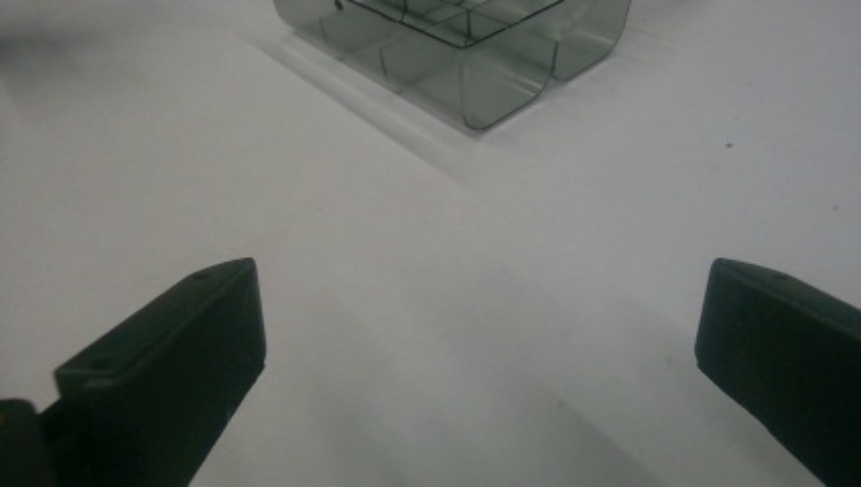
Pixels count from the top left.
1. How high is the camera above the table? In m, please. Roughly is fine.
0.13
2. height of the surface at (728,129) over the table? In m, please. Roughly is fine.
0.00
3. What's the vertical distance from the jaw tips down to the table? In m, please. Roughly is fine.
0.04
